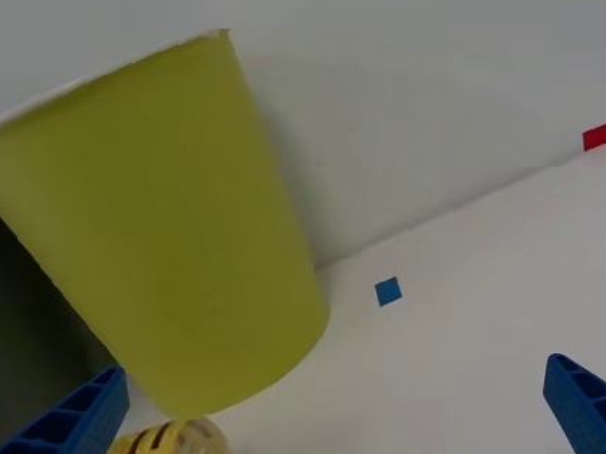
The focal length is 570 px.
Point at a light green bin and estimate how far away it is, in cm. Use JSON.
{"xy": [168, 227], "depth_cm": 34.1}
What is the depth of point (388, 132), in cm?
51.5
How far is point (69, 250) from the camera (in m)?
0.338
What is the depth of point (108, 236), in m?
0.334
